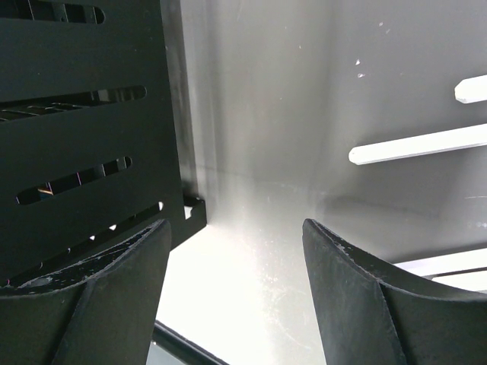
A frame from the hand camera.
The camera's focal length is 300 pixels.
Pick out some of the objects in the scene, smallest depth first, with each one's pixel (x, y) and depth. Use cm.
- white plastic stick: [474, 90]; 10.1 cm
- white plastic stick: [475, 136]; 10.5 cm

